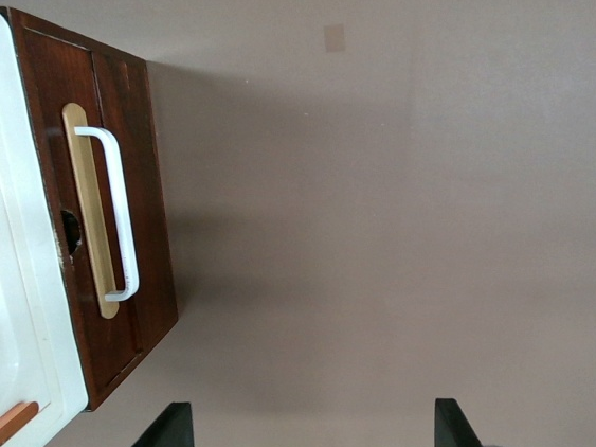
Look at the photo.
Relative to my fingers, the white handle is on my left.
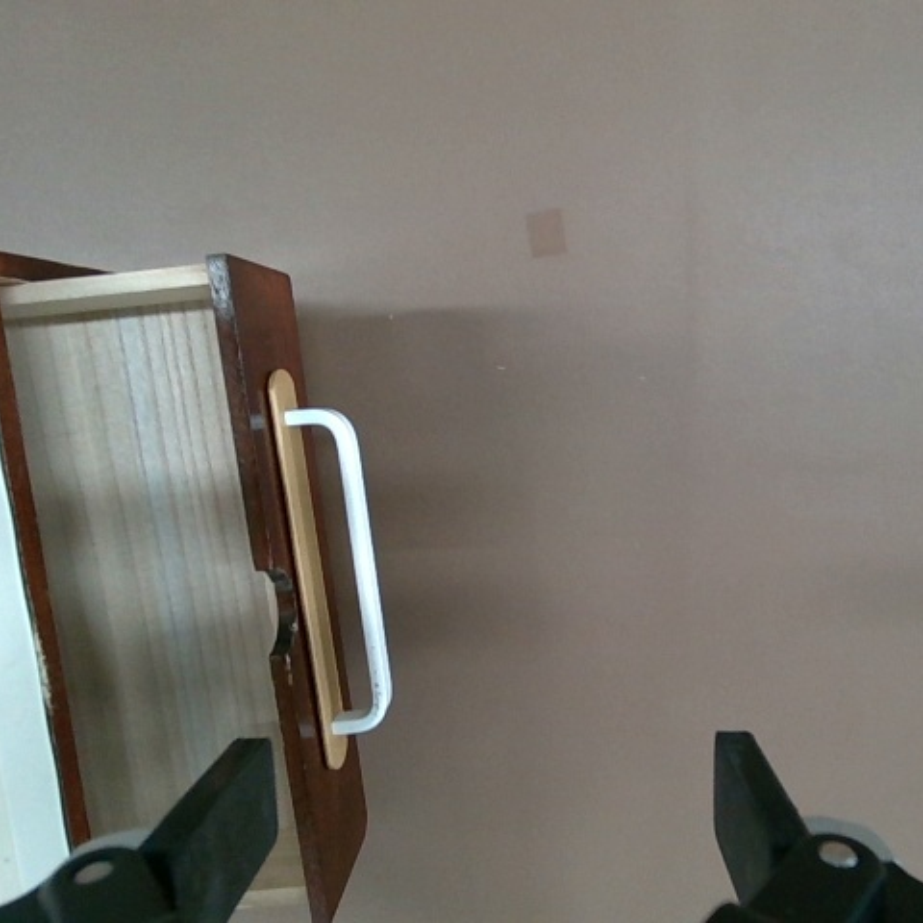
Relative to my fingers, the white handle is on my left.
